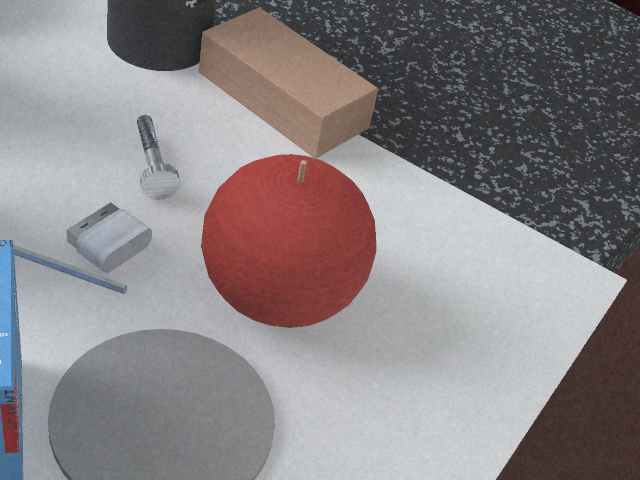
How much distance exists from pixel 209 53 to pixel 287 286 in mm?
199

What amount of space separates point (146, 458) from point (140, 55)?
25.7cm

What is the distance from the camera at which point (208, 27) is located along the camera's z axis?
590mm

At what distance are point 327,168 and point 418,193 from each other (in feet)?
0.365

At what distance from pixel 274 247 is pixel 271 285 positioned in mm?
16

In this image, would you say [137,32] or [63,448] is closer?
[63,448]

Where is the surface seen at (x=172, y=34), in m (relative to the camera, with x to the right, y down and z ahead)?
(-0.080, -0.111, 0.574)

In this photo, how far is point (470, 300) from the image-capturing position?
1.642 ft

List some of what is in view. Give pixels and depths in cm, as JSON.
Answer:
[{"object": "bolt", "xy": [157, 173], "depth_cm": 50.4}]

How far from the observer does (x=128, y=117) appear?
557mm

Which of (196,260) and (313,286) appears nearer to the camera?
(313,286)

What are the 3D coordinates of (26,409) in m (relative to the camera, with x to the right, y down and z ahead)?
(-0.117, 0.067, 0.421)

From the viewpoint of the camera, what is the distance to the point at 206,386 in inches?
17.20

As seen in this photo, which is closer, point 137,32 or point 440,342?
point 440,342

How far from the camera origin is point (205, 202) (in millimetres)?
520

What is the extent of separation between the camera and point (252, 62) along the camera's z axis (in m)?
0.561

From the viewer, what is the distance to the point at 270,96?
558mm

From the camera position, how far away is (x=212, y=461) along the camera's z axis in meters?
0.412
